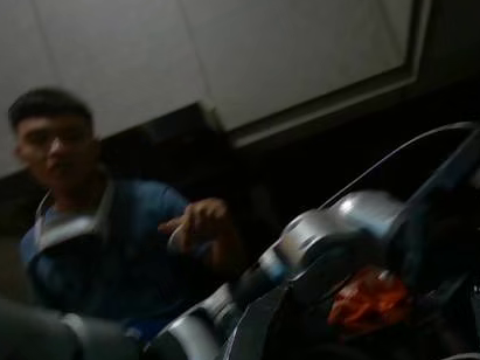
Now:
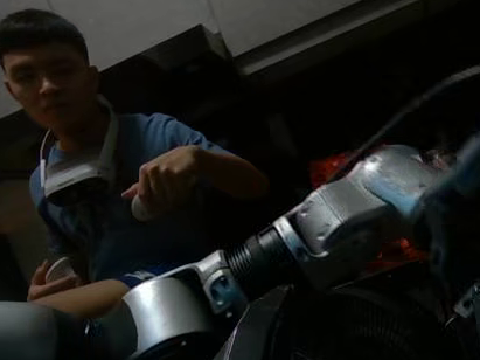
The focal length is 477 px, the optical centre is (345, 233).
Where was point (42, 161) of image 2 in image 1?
[39, 218]
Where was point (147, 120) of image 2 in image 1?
[143, 186]
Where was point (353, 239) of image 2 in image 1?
moved
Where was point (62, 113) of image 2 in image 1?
[64, 176]
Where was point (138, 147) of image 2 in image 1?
[132, 211]
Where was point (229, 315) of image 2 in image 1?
hidden
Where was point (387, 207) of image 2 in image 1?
moved
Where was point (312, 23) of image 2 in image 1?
[301, 104]
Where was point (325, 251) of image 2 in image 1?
moved
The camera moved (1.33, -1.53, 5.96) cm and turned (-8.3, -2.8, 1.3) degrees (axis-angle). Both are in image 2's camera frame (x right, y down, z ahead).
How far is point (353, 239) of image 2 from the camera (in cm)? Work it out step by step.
Match in image 1: it moved, so can't triangulate
Depth ≈ 29.4 cm
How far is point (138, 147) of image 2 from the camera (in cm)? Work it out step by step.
Match in image 1: (132, 211)
Lens distortion: small
With the camera's turn undone = (132, 211) rotated by (8.3, 2.8, -1.3) degrees = (155, 147)
Parallax in x = 155 - 138 = 17 px
Pixels from centre = 155 - 345 = -190 px
Depth = (focal length × move right - pixels from centre × move ahead) / parallax = (477 × 1.33 - (-190) × 5.96) / 17 = (634.41 - (-1132.4)) / 17 = 1766.81 / 17 = 103.9 cm
